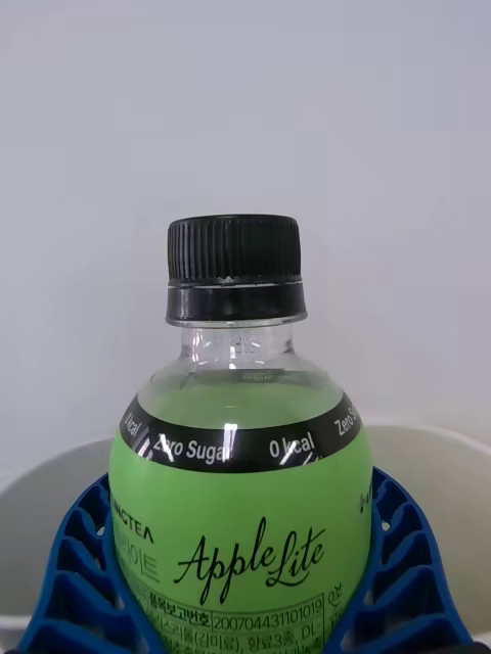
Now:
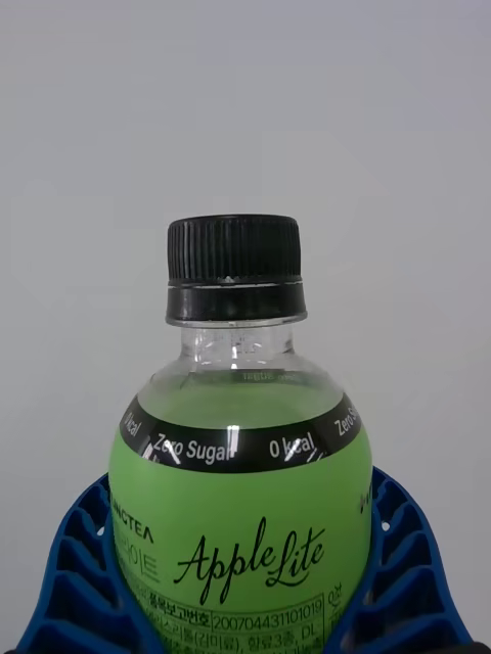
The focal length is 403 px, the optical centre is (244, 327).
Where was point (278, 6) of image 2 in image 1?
out of view
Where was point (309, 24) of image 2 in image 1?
out of view
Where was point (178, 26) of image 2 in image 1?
out of view
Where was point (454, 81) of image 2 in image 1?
out of view
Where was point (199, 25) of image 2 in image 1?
out of view
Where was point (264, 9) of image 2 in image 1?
out of view
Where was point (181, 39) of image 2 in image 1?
out of view
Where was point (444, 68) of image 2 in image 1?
out of view
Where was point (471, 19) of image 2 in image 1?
out of view
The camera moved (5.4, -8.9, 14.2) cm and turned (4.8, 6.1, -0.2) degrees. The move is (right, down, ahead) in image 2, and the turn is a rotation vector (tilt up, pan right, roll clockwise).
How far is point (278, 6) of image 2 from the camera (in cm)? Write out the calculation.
Match in image 1: out of view, so can't triangulate
Depth ≈ 27.1 cm
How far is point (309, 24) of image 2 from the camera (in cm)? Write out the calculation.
Match in image 1: out of view, so can't triangulate
Depth ≈ 26.9 cm
